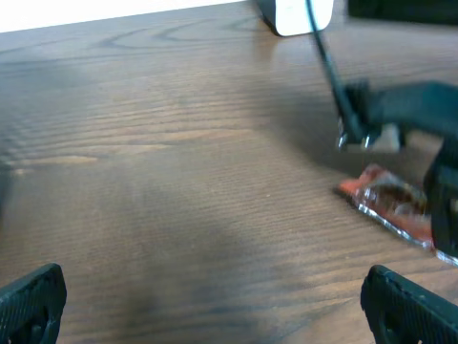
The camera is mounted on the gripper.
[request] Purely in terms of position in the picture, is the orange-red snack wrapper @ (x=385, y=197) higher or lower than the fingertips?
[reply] higher
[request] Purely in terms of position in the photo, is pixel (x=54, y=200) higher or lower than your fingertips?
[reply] higher
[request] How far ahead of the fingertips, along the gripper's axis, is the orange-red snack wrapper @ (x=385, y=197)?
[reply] 13.8 cm
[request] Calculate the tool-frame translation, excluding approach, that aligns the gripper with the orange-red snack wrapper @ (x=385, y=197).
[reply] right: 13.8 cm and down: 5.1 cm
